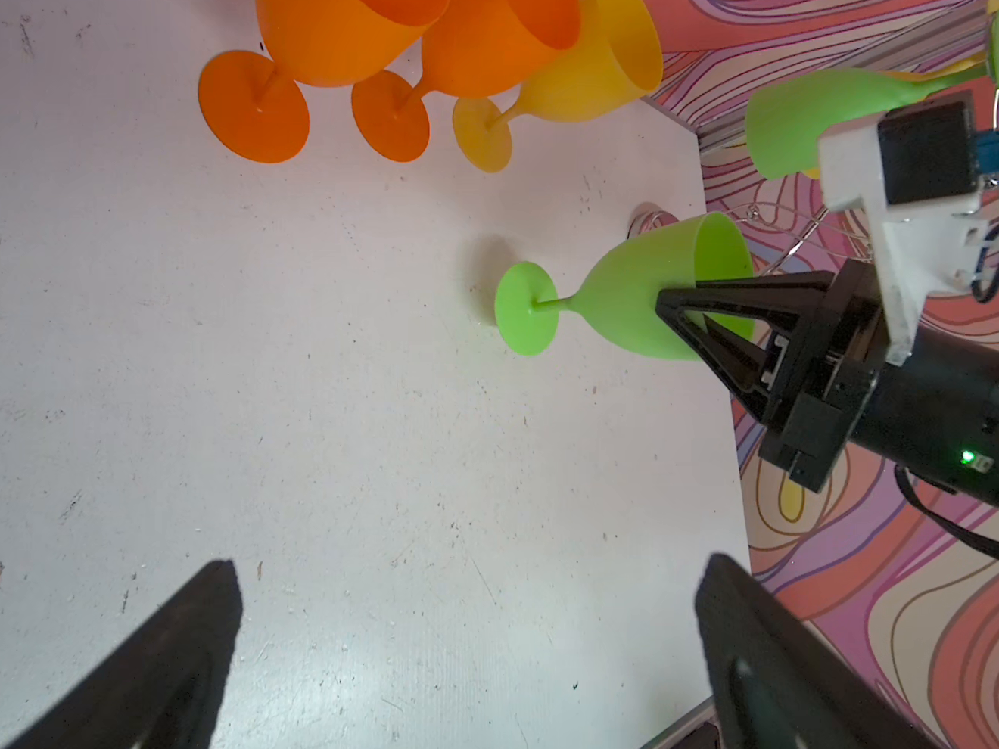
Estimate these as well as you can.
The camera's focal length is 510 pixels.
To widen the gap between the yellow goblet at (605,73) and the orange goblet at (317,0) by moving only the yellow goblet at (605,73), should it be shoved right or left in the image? right
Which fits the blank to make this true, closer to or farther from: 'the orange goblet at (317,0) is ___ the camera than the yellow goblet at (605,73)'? closer to
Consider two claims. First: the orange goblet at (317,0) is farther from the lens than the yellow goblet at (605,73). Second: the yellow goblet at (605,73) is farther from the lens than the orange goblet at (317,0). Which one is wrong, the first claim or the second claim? the first claim
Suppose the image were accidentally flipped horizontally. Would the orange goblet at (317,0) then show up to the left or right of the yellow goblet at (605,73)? right
